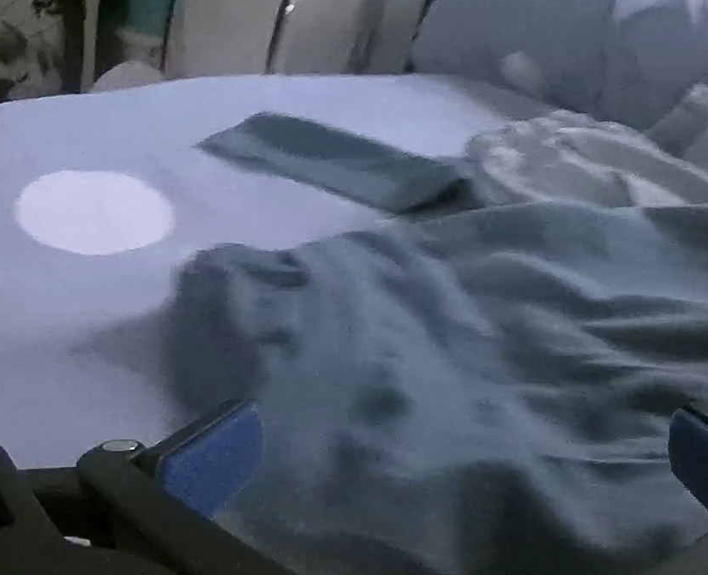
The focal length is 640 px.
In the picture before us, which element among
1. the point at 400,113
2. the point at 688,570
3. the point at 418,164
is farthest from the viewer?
the point at 400,113

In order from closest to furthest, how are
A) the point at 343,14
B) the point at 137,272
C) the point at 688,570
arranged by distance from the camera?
1. the point at 688,570
2. the point at 137,272
3. the point at 343,14

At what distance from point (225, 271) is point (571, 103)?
0.586m

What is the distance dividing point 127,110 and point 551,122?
0.337 metres

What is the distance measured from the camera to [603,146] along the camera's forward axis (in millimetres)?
464

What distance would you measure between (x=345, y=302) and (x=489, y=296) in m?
0.079

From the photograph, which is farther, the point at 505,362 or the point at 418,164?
the point at 418,164

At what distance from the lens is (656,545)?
0.156 metres

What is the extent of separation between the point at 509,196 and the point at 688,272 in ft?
0.479

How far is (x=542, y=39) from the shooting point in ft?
2.308

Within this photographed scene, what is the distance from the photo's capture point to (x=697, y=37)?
1.916 ft

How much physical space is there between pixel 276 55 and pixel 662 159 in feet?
2.108

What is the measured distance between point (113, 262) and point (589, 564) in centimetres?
23.1

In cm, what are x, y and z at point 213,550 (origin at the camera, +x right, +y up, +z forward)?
(-1.8, -3.1, 7.1)

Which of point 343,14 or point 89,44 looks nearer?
point 343,14

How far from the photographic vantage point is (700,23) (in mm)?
586

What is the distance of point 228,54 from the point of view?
97.8 centimetres

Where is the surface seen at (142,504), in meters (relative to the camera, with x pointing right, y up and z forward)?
(-0.030, -0.029, 0.081)

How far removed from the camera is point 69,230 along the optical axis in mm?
294

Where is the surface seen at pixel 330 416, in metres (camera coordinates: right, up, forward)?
(-0.008, -0.041, 0.202)

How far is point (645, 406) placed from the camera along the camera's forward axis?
0.730ft

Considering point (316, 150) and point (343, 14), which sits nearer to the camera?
point (316, 150)

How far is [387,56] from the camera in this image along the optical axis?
3.441 ft
